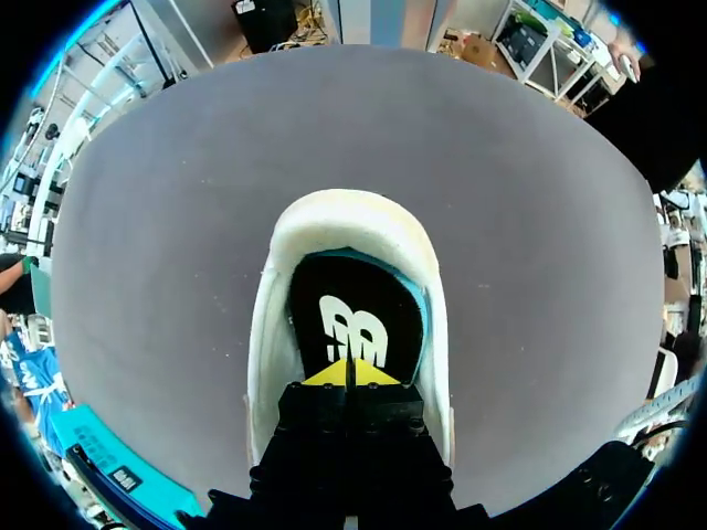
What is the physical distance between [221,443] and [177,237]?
219mm

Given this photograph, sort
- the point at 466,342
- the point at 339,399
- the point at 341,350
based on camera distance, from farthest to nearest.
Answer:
the point at 466,342 > the point at 341,350 > the point at 339,399

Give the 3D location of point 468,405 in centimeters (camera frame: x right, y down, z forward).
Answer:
(10.3, 11.9, 16.2)

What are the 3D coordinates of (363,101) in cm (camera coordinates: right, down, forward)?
(1.3, -17.1, 19.1)

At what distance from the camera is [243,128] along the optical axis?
194 millimetres

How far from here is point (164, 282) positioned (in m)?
0.184

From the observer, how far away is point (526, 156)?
0.180 m

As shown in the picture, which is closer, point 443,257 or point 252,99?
point 443,257

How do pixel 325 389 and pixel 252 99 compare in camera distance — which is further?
pixel 252 99

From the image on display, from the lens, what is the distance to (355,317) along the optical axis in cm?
9.4

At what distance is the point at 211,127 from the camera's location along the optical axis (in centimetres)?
19.7

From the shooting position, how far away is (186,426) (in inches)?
6.64

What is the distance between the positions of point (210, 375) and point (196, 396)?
0.127ft

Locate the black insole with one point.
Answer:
(354,310)

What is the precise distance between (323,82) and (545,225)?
28.0cm

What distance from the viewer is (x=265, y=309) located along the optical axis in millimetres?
91

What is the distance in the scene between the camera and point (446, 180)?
18.0 cm

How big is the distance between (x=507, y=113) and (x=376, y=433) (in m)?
0.327
